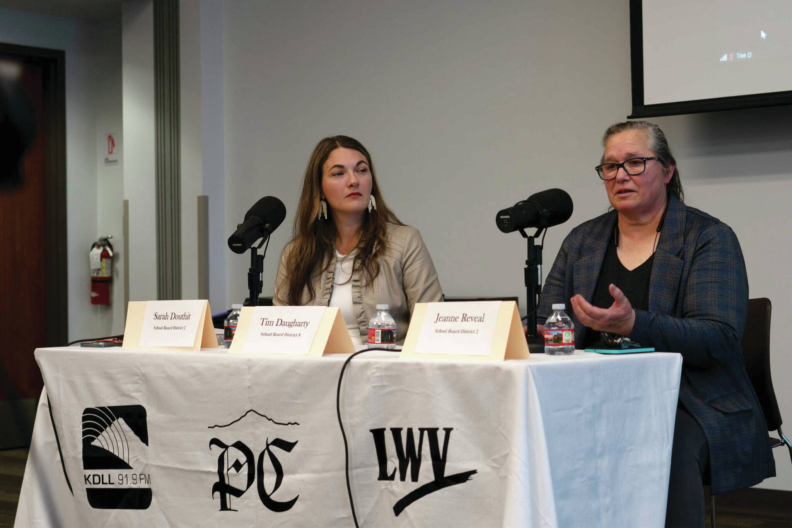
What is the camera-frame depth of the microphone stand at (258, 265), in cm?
396.9
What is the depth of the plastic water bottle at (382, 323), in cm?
375.3
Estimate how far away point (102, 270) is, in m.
7.510
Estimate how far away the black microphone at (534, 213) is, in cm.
369.7
